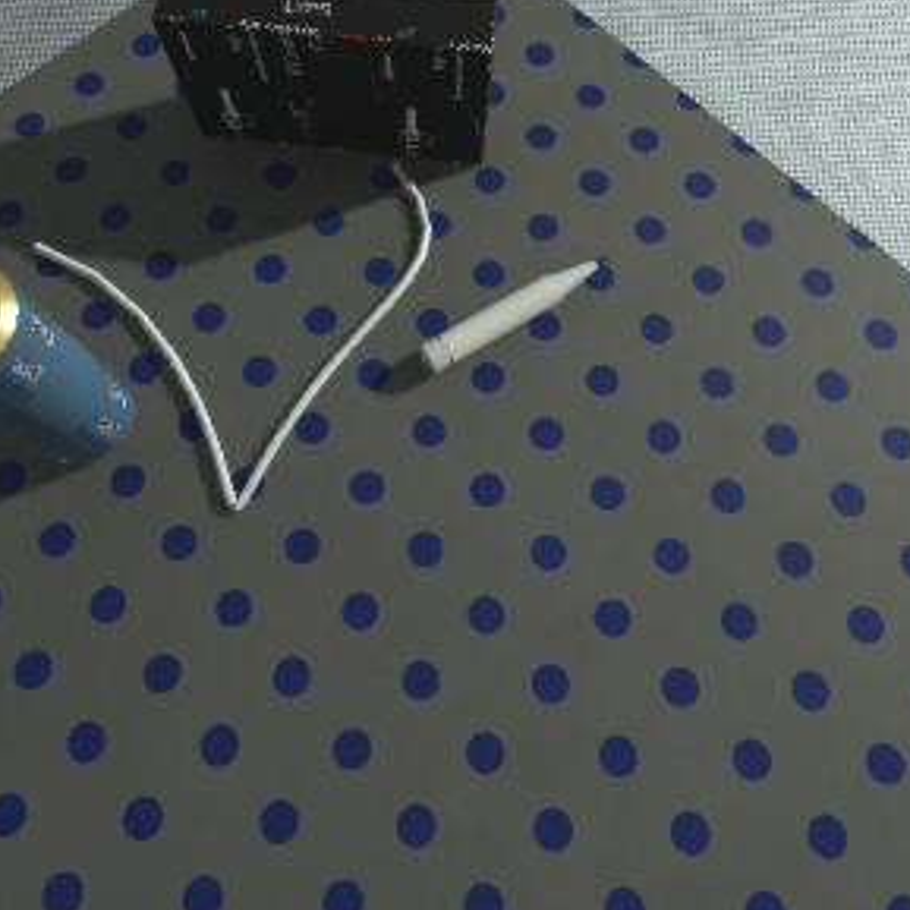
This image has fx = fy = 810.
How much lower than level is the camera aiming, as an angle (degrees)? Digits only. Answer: 76
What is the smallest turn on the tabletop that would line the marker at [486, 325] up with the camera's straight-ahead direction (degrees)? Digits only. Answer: 54
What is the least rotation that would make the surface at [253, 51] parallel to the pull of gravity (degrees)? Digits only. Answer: 0
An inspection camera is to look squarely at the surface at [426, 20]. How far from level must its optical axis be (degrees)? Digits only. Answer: 90
